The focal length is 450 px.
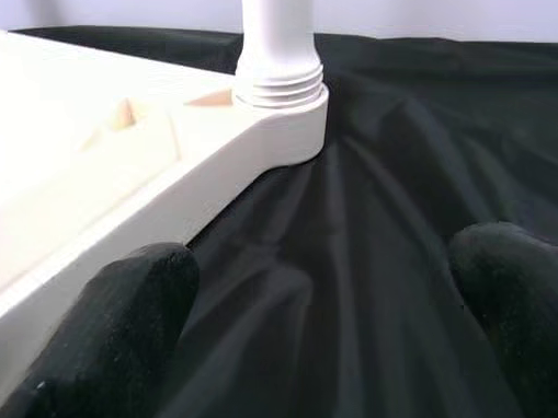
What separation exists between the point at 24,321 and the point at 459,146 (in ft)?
0.962

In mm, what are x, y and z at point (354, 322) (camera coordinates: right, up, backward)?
(36, -54, -207)

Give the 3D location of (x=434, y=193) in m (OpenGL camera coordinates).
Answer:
(0.101, 0.010, -0.285)

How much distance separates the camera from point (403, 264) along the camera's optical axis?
0.239 metres

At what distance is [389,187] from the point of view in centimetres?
29.8

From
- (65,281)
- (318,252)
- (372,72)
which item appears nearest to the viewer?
(65,281)

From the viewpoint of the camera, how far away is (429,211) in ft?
0.894

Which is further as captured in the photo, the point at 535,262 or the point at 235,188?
the point at 235,188

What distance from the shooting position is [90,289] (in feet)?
0.247

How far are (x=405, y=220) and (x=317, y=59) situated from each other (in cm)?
12.1

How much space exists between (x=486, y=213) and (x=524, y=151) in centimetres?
8.9

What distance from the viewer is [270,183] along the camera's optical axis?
316mm

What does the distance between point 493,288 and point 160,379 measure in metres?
0.065

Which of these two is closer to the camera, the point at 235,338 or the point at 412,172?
the point at 235,338

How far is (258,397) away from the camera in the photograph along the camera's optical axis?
0.582 feet

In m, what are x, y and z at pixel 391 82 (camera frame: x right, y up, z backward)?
(0.112, 0.126, -0.436)

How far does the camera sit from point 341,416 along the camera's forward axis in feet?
0.555

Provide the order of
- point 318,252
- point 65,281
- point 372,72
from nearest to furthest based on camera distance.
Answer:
point 65,281
point 318,252
point 372,72

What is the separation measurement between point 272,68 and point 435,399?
0.686 ft

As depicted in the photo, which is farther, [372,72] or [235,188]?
[372,72]

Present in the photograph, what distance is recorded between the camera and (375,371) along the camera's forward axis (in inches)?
7.26

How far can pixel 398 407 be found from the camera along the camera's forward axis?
0.170 meters

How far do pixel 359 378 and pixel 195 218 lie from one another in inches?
4.93
